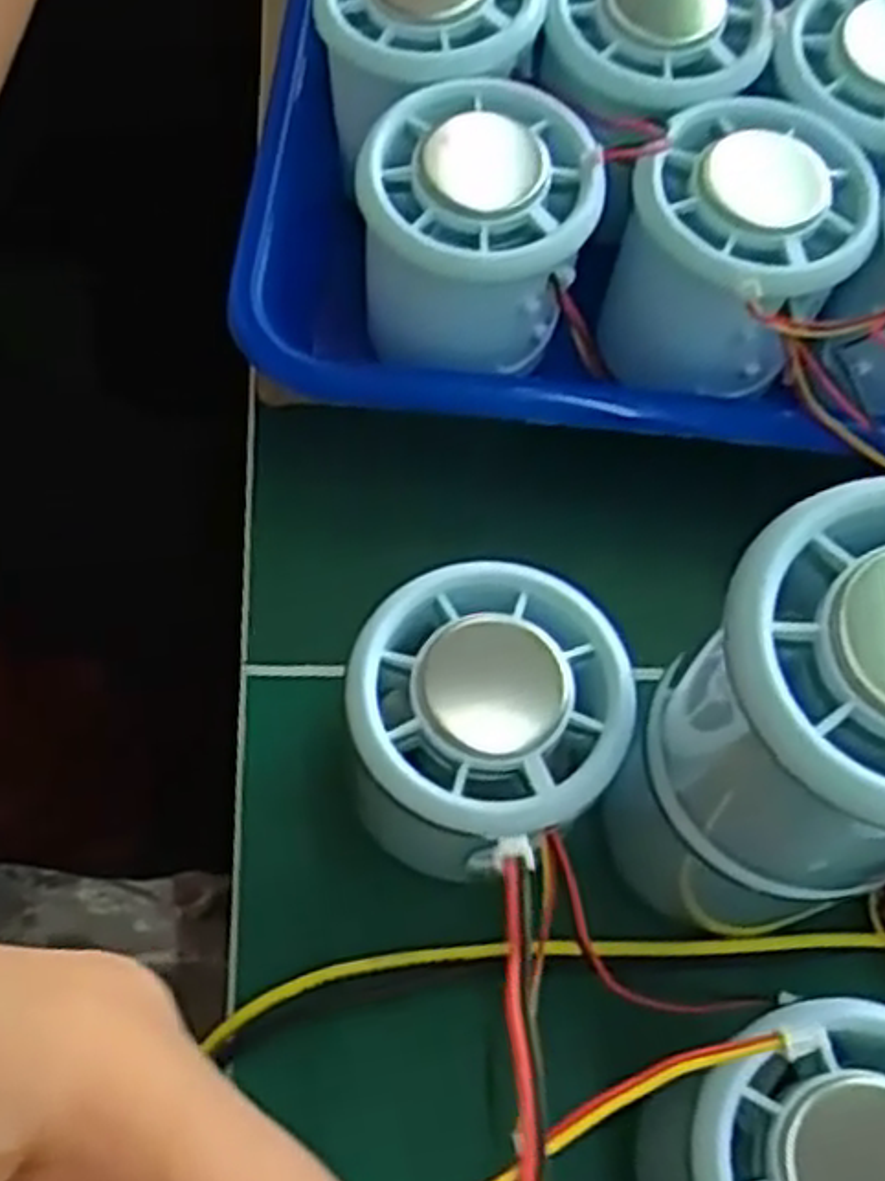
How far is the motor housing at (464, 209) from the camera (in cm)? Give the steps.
Edge pixels: (479, 78), (479, 374)
Actual size ~ 7.3 cm
Size in the image = 374 - 78 = 296 px
Focal length ~ 1230 px
Distance from the camera = focal length * actual size / size in the image = 1230 * 7.3 / 296 = 30.3 cm
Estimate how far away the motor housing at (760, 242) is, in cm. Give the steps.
Edge pixels: (737, 95), (737, 397)
Actual size ~ 7.4 cm
Size in the image = 397 - 95 = 302 px
Distance from the camera = focal length * actual size / size in the image = 1230 * 7.4 / 302 = 30.1 cm
